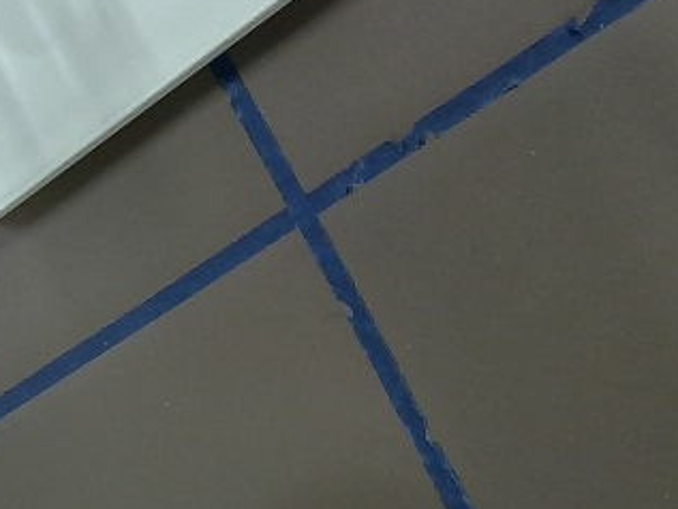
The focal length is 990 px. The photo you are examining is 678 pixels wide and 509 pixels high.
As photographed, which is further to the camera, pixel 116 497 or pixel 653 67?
pixel 116 497

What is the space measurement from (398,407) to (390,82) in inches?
5.04

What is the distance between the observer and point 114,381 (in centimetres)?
44.3

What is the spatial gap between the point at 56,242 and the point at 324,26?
0.162 meters

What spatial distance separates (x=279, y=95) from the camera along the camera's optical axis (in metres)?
0.408

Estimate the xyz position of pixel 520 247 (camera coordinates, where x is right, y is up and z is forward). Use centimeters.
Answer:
(6.8, 0.3, 37.1)

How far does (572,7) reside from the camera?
36.1cm

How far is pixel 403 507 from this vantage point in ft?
1.287

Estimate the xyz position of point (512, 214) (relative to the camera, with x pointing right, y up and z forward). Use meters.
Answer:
(0.065, 0.015, 0.372)

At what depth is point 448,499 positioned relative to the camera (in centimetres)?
38.5

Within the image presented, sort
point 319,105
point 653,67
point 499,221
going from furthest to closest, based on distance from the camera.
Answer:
point 319,105, point 499,221, point 653,67

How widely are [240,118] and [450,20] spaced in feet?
0.321

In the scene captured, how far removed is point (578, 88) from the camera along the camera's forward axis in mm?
361

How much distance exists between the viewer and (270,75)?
41.0 centimetres

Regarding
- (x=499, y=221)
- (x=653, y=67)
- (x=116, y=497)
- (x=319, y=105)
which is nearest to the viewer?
(x=653, y=67)

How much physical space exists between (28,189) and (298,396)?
156 millimetres

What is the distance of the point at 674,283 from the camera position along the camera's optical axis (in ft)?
1.151

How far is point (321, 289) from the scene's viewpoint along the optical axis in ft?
1.323

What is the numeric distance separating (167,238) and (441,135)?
130 mm

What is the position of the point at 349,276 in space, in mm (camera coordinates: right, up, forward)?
(4, -9, 398)

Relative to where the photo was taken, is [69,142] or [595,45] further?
[69,142]

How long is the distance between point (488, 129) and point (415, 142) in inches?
1.15

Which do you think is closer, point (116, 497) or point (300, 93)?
point (300, 93)
